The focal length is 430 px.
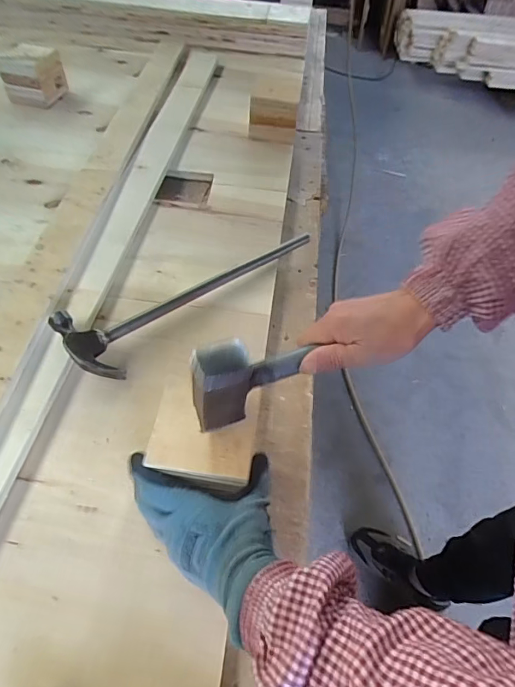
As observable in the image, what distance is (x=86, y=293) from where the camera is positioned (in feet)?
1.81

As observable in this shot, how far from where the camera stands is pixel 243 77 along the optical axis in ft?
3.32

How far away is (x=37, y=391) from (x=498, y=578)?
785mm

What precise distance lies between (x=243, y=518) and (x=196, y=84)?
930 mm

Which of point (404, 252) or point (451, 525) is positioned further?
point (404, 252)

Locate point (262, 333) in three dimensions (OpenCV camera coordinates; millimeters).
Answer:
(7, -12, 559)

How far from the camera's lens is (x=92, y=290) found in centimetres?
55.9

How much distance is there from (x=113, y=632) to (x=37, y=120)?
878 mm

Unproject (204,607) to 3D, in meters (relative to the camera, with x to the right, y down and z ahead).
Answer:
(-0.044, 0.221, 0.362)

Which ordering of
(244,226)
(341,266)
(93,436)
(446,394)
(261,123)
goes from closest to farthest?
(93,436) → (244,226) → (261,123) → (446,394) → (341,266)

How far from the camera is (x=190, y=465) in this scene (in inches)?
14.28

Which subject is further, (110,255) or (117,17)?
(117,17)

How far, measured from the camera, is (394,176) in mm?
2052

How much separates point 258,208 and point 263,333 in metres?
0.25

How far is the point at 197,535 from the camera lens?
0.34m

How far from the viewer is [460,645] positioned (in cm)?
21.9

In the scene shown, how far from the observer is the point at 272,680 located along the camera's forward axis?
0.766 feet

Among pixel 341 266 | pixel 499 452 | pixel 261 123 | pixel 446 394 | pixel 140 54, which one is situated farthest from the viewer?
pixel 341 266

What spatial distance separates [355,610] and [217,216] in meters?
0.58

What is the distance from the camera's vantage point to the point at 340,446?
45.79 inches

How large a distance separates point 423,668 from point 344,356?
20.9 cm

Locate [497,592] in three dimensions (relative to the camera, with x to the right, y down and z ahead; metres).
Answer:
(0.414, 0.428, 0.746)
